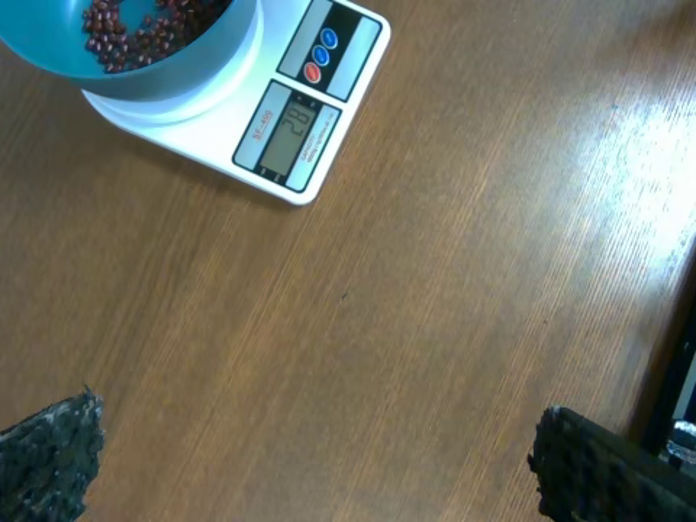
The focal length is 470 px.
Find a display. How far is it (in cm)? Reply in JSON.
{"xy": [287, 139], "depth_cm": 33.0}
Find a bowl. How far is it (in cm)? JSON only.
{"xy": [36, 26], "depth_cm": 29.7}
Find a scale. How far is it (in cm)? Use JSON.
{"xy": [258, 123], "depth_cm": 33.0}
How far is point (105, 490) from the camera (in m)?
0.318
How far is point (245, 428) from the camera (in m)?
0.318
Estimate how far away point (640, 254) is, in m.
0.318
